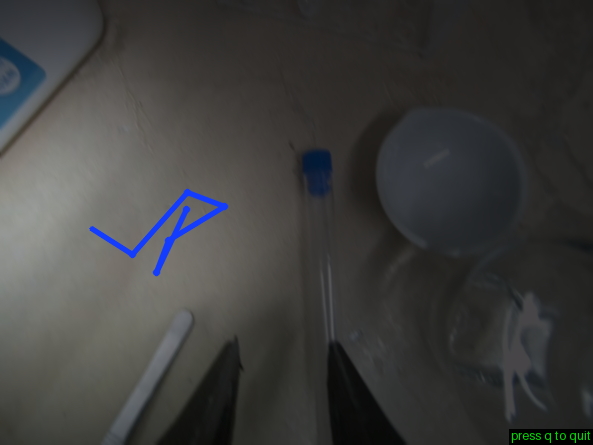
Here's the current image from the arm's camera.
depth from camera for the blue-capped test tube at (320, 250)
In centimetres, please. 13.4 centimetres.
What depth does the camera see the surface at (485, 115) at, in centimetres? 14.3 centimetres.
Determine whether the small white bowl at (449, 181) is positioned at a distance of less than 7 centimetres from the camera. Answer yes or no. No.
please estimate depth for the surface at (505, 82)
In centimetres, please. 14.5 centimetres.
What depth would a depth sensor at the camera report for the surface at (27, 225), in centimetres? 13.4 centimetres.
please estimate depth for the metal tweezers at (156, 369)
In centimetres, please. 12.6 centimetres.
